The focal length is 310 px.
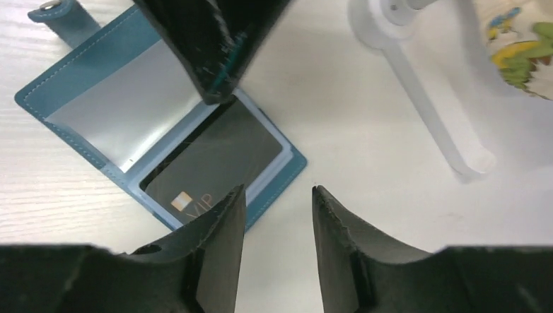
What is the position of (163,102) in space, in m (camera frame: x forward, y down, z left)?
(0.197, -0.034, 0.072)

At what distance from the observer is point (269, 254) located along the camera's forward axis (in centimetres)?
23.7

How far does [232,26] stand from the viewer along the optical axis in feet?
0.381

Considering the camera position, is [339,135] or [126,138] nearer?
[126,138]

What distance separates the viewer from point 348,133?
0.258 metres

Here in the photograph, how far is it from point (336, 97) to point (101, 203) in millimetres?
188

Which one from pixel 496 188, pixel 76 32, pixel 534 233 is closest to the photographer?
pixel 76 32

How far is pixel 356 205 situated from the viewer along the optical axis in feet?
0.867

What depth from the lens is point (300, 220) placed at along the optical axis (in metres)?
0.245

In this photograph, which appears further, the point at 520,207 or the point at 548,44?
the point at 520,207

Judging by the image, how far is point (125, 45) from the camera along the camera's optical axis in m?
0.190

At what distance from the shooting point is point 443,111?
0.894 ft

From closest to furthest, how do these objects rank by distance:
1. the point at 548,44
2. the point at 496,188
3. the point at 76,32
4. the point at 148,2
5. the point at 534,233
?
the point at 148,2 < the point at 76,32 < the point at 548,44 < the point at 496,188 < the point at 534,233

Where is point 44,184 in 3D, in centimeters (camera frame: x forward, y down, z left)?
(18.2, 1.6, 13.7)

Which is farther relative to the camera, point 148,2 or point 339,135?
point 339,135

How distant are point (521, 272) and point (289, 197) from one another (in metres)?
0.211

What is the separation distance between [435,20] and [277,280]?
0.278 m

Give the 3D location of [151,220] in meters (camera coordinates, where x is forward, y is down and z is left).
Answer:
(0.204, 0.043, 0.083)

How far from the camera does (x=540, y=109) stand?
0.357m

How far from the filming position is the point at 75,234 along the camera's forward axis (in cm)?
18.9

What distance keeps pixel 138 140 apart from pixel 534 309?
0.658 ft

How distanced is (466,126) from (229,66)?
0.828 ft

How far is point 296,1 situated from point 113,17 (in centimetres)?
13.0
